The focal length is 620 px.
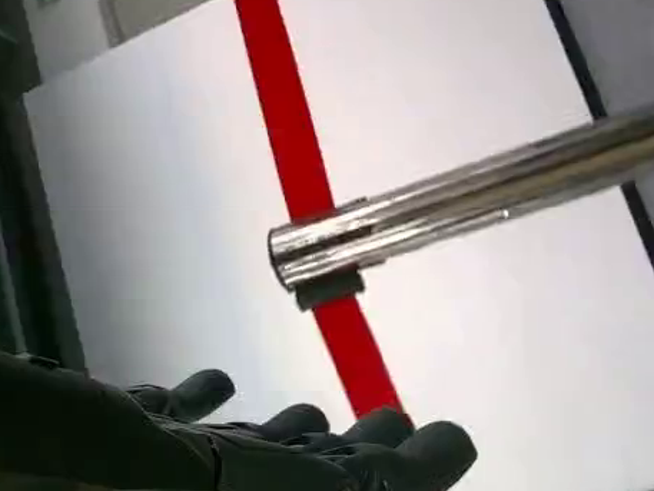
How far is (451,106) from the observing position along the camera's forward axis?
3.030 m

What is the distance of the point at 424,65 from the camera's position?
308.6cm

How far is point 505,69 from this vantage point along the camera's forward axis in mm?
2963

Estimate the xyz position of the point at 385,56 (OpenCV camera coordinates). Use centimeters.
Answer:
(29.1, -95.1, 314.8)

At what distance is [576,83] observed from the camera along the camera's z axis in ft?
9.406

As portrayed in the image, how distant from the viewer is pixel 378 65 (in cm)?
316.0

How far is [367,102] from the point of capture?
3164mm

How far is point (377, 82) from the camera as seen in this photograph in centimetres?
315.3

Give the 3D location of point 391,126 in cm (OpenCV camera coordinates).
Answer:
(31.7, -59.2, 311.7)

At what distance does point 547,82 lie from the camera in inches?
114.29

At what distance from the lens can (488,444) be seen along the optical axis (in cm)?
285.8
